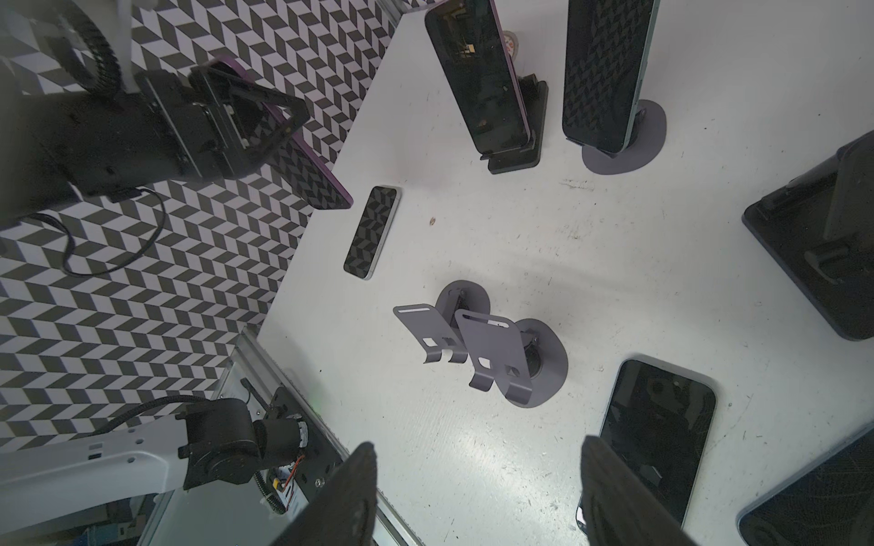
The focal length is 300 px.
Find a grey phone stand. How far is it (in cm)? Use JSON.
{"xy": [517, 353], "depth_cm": 23.6}
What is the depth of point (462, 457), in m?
0.332
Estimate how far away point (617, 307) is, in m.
0.292
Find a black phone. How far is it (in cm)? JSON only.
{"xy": [462, 23], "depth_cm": 27.6}
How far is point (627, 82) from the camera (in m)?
0.240
